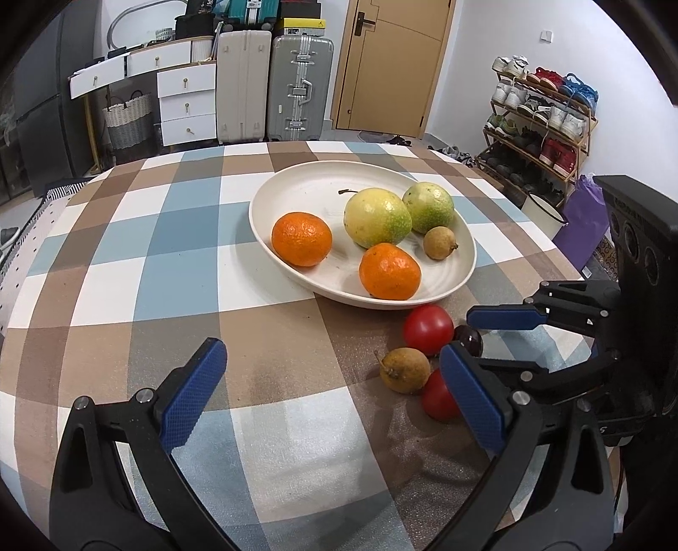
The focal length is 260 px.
> how far is it pixel [245, 351] to pixel [332, 318]
I need it in millimetres.
About 60 millimetres, straight-line.
> What's the z-distance of pixel [463, 109] from the camera (millimetres)?
I'd estimate 1678 millimetres.
> In terms of distance from the camera, does pixel [280, 454] exceed pixel [393, 420]?
No.
> What's the extra depth of pixel [175, 121] beyond pixel [332, 318] (millimetres)?
Pixel [175, 121] sits 979 millimetres further back.
> Report the depth value at pixel [315, 410]. I need it in millimetres.
Looks like 123 millimetres.
